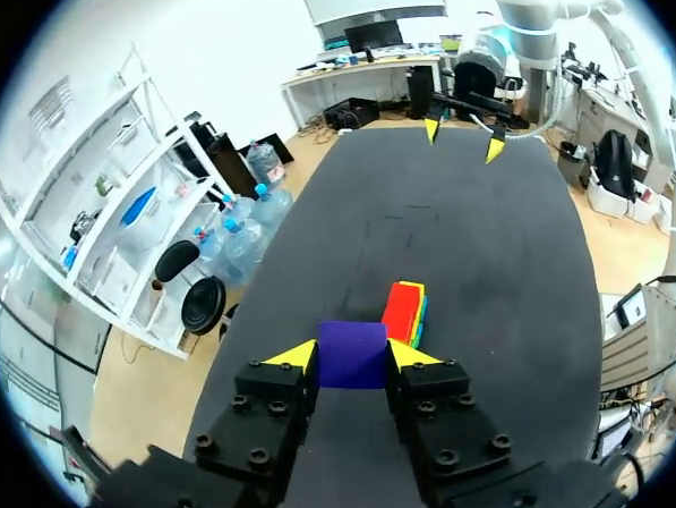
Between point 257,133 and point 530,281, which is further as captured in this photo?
point 257,133

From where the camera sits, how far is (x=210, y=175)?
139.6cm

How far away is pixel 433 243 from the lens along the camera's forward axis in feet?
1.314

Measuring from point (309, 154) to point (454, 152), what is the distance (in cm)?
198.6

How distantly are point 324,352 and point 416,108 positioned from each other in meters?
2.610

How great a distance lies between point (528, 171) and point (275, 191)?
126.3 centimetres

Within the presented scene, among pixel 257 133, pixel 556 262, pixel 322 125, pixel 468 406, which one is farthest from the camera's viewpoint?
pixel 322 125

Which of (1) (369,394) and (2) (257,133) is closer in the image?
(1) (369,394)

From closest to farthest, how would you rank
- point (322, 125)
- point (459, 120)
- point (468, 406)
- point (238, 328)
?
point (468, 406)
point (238, 328)
point (459, 120)
point (322, 125)

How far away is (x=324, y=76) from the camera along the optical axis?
79.97 inches

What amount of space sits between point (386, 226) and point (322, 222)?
0.143 meters

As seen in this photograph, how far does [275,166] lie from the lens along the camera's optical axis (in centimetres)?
200.4

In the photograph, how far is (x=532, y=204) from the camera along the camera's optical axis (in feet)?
1.210

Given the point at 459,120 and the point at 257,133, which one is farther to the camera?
the point at 257,133

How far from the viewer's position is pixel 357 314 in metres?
0.369

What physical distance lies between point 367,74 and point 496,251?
310.1 cm

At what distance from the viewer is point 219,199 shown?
165.9 centimetres

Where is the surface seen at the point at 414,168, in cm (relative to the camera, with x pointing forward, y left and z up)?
(53.3, -18.6, 20.9)

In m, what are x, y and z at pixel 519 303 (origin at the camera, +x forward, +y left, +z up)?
(0.286, -0.279, -0.078)

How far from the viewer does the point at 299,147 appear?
2.456 m

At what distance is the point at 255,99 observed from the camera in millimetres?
2069

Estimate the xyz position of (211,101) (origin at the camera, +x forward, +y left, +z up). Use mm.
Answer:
(1673, 1219, 1421)

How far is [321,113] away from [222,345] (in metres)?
3.255
